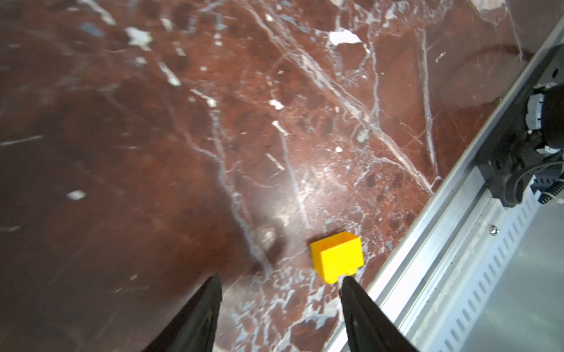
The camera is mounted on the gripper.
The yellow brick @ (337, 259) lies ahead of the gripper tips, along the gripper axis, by 0.03 m.
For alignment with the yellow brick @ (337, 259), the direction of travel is right.
